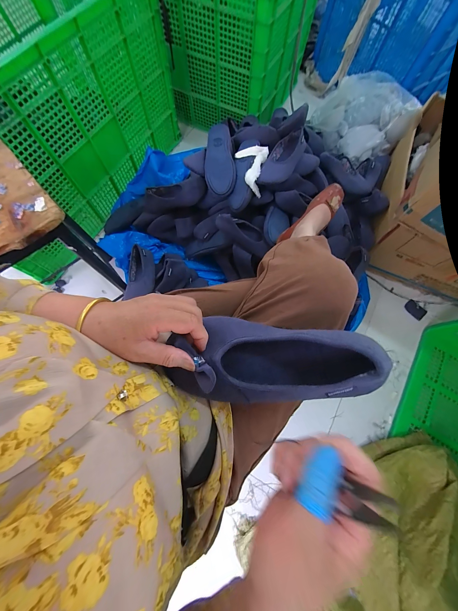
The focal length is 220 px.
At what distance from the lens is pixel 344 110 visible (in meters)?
1.025

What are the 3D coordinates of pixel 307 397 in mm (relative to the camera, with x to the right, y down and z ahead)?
(81, 95, 225)

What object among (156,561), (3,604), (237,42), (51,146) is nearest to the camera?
(3,604)

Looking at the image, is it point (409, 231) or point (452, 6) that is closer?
point (409, 231)

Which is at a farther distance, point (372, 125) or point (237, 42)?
point (372, 125)

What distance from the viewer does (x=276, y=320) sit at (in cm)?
29.0

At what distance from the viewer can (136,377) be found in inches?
8.93

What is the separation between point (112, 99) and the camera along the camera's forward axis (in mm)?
791

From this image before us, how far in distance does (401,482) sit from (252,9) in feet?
5.174

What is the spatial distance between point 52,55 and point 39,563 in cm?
98.4

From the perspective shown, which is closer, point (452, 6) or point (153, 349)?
point (153, 349)

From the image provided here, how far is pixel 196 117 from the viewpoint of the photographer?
120.6 centimetres

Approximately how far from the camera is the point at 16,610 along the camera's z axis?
0.104 meters

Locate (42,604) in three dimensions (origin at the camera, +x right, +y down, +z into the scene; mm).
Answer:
(-91, 146, 107)

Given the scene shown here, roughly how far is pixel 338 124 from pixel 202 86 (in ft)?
2.186

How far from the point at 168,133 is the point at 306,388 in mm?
1337

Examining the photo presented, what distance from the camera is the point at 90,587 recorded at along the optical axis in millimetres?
115

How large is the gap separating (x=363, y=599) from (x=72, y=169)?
156.4 centimetres

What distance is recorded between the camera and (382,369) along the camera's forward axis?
18.8 cm

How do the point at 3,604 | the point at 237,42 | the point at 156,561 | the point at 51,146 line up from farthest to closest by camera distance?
the point at 237,42, the point at 51,146, the point at 156,561, the point at 3,604

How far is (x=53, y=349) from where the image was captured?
168 mm

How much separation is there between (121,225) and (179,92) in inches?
30.03

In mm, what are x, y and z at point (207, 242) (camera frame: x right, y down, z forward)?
(-83, -249, 856)
